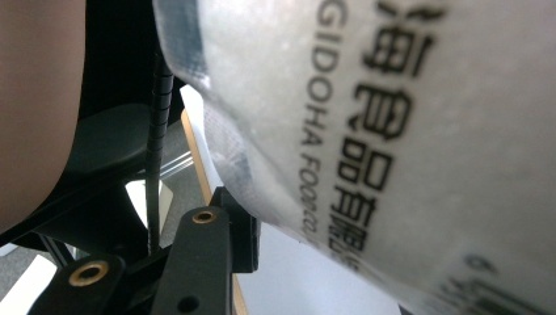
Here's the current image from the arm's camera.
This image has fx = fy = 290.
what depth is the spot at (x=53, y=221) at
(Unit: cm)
25.3 cm
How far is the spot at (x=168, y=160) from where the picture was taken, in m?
1.279 m
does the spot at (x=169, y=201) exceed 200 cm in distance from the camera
no
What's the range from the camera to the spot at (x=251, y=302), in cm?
19.4 cm
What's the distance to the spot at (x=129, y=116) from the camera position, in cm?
26.3 cm
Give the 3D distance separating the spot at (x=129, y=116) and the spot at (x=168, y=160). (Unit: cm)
107.7 cm
